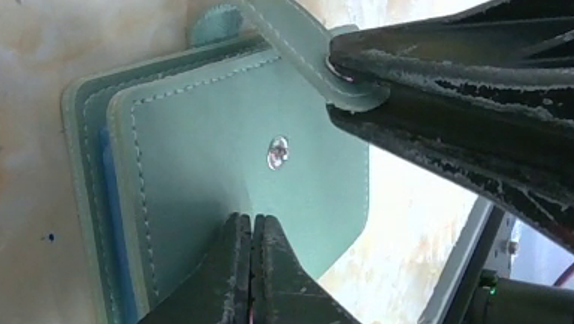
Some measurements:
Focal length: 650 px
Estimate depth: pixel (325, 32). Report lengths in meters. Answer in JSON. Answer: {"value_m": 0.151}
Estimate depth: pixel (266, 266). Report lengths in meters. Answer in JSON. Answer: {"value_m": 0.108}
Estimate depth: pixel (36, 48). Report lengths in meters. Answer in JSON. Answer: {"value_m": 0.114}
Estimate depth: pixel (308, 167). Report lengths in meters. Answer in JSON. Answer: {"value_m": 0.177}
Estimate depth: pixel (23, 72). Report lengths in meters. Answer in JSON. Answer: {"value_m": 0.112}
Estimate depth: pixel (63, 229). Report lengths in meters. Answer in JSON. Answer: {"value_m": 0.124}
